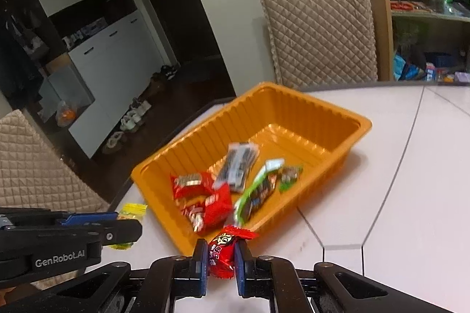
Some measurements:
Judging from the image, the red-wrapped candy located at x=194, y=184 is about 6.0 cm long.
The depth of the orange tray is 40.4 cm.
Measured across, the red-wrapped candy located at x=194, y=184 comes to 3.2 cm.
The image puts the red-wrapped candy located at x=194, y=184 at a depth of 37.4 cm.
